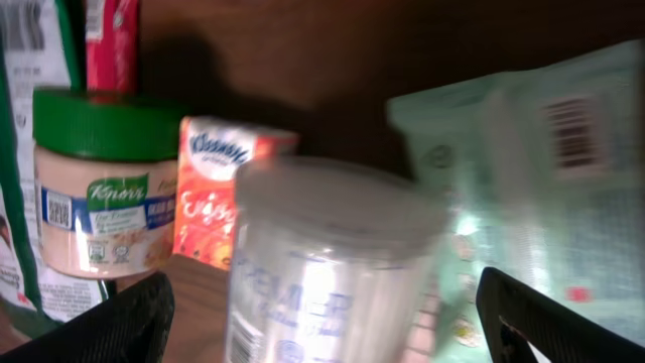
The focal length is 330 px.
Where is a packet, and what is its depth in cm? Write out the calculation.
Location: (220, 144)
Opposite edges: (214, 265), (240, 124)
Span in the image = sqrt((240 - 214)**2 + (265 - 124)**2) = 143 px
True span ~ 7.1 cm
Depth = focal length * true span / span in the image = 330 * 7.1 / 143 = 16.4 cm
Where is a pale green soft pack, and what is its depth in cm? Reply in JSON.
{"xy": [525, 149], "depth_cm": 11.5}
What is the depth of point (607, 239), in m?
0.114
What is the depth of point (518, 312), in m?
0.079
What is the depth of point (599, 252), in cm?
11.5
